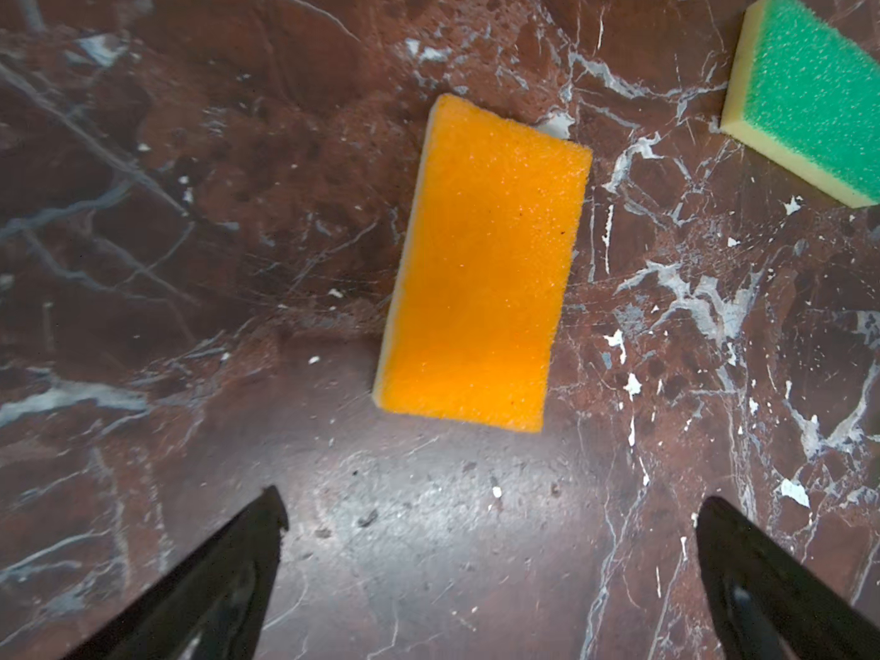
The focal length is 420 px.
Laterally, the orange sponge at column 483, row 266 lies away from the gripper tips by 0.1 cm to the left.
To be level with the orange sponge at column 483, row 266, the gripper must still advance 9.4 cm.
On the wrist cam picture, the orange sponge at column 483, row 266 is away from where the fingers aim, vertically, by 1.5 cm up.
